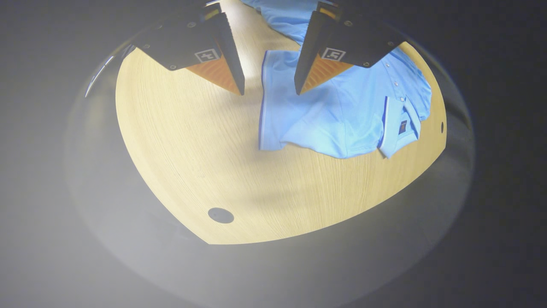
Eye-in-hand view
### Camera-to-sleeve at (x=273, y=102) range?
159 mm

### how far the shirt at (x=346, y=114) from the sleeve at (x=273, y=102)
99 mm

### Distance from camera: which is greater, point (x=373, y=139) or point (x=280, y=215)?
point (x=280, y=215)

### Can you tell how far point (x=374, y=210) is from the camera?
233 mm

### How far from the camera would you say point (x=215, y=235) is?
248 mm

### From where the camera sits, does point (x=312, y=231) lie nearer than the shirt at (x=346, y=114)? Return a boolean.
false

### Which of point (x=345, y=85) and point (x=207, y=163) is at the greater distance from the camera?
point (x=207, y=163)

